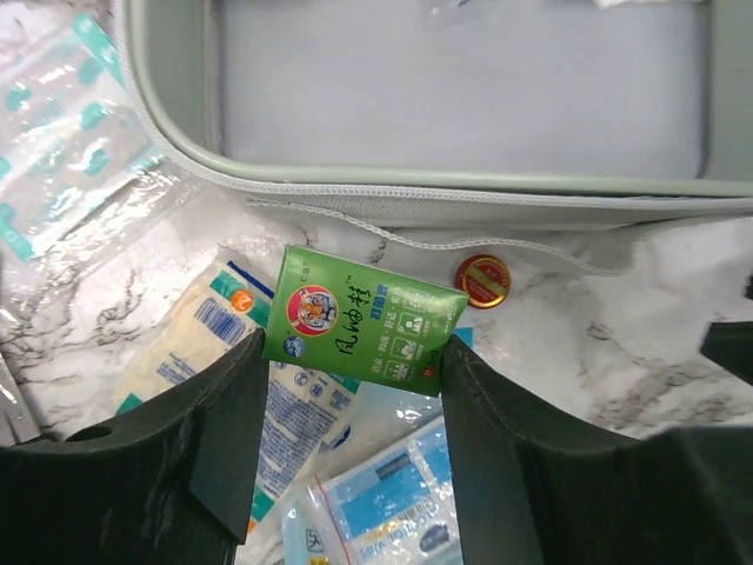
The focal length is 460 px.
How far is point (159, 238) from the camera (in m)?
0.204
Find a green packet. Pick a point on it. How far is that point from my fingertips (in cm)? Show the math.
Where the fingertips would meet: at (359, 346), depth ≈ 14.9 cm
Green packet: at (348, 318), depth ≈ 13.5 cm
Ahead = object depth − fingertip depth = 13.5 − 14.9 = -1.4 cm
Right of the fingertips ≈ -0.3 cm
Down from the fingertips ≈ -1.0 cm
Total distance = √(ahead² + right² + down²) = √((-1.4)² + (-0.3)² + (-1.0)²) = 1.7 cm
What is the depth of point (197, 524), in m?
0.077
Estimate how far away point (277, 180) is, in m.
0.132
